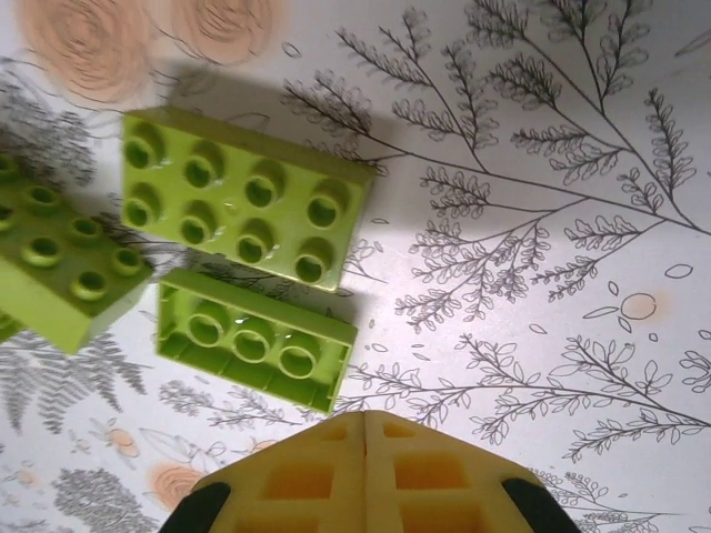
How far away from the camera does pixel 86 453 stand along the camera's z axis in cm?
20.5

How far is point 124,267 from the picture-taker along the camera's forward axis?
0.136 metres

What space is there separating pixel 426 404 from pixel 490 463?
8.7 cm

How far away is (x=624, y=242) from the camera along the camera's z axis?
116 millimetres

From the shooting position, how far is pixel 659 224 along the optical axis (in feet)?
0.367

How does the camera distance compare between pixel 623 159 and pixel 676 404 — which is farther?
pixel 676 404

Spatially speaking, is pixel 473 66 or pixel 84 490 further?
pixel 84 490

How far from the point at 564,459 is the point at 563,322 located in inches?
2.25

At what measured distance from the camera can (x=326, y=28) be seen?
0.351 ft

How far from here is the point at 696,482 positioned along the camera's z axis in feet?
0.476

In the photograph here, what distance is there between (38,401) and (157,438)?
0.059 m

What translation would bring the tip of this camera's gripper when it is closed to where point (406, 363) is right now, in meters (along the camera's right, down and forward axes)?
(0.015, -0.003, 0.053)

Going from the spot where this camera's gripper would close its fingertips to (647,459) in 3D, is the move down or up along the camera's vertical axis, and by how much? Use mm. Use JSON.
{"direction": "down", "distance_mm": 30}

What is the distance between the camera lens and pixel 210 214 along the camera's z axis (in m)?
0.112

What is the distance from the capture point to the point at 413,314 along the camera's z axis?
0.452 feet

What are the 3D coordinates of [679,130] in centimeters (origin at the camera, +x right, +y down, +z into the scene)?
(7.6, -3.2, 10.2)

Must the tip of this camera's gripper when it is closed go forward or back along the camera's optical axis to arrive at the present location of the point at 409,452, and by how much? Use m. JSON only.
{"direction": "back", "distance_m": 0.022}

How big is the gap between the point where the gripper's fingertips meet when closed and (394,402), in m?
0.064

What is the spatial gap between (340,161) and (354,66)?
24 millimetres

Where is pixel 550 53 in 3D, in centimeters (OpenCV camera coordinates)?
(4.5, -5.0, 10.0)

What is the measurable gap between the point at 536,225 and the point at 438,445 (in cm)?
7.0

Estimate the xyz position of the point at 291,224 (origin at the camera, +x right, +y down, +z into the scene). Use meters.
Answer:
(-0.017, -0.010, 0.110)

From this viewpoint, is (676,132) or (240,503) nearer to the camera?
(240,503)

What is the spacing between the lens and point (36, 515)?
0.786ft

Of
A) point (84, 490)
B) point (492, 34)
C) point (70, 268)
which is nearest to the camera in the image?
point (492, 34)

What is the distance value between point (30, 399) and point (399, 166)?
0.198 metres

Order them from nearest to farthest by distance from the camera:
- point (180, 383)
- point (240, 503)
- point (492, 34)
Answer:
1. point (240, 503)
2. point (492, 34)
3. point (180, 383)
